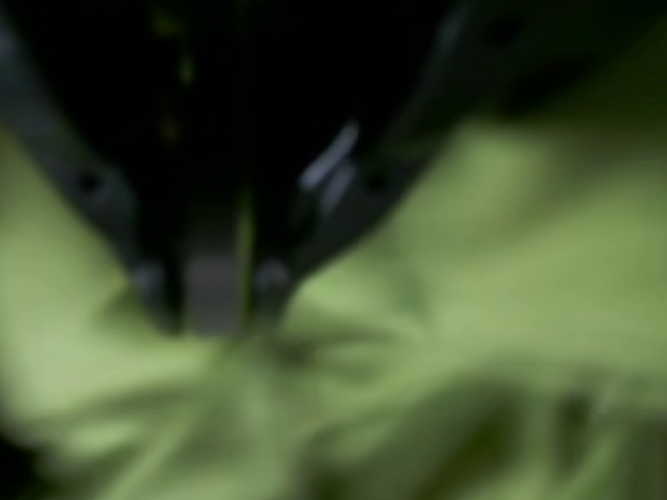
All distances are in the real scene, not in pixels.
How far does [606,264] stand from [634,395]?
0.034 m

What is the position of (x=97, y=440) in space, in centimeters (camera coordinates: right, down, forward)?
(-6.1, 5.0, 17.4)

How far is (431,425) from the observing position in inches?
7.20

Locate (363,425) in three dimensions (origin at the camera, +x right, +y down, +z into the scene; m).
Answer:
(0.008, 0.045, 0.182)

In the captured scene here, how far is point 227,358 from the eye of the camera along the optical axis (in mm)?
172

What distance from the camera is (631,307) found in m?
0.168

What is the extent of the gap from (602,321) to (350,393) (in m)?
0.059

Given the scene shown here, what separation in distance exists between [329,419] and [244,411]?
2.2 centimetres

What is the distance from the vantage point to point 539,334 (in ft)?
0.559

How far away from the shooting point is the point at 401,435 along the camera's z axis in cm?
18.3

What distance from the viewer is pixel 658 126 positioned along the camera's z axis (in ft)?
0.498

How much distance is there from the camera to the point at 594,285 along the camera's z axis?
6.54 inches

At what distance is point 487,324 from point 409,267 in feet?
0.075

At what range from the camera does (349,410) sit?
17.8 centimetres

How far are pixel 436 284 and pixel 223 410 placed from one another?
0.063 metres

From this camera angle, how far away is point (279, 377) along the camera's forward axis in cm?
17.5

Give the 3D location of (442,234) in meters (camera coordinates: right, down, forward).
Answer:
(0.025, -0.004, 0.161)
